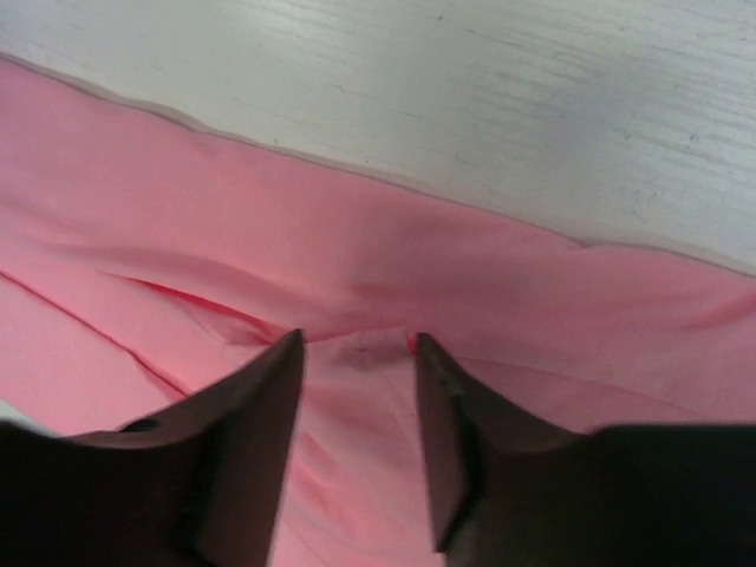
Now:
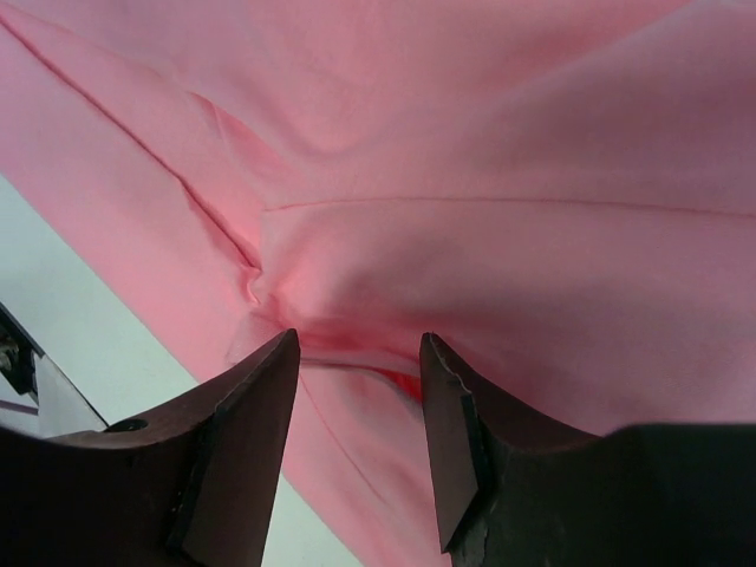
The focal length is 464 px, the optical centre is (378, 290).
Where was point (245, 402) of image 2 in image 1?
on the gripper
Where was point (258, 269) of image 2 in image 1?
hidden
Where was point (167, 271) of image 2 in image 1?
hidden
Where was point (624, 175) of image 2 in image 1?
hidden
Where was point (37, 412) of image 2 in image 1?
out of view
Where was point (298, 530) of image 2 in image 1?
out of view
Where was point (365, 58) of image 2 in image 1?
[264, 308]
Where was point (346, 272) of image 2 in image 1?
hidden
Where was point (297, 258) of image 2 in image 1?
hidden
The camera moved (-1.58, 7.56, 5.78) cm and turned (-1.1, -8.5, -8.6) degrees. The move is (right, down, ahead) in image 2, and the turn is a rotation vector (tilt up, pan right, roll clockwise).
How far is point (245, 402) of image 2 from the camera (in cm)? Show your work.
Match in image 1: it moves with the camera, so can't triangulate
Depth: about 9.1 cm
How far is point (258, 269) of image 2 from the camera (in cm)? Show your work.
Match in image 1: hidden, so can't triangulate
Depth: about 20.6 cm
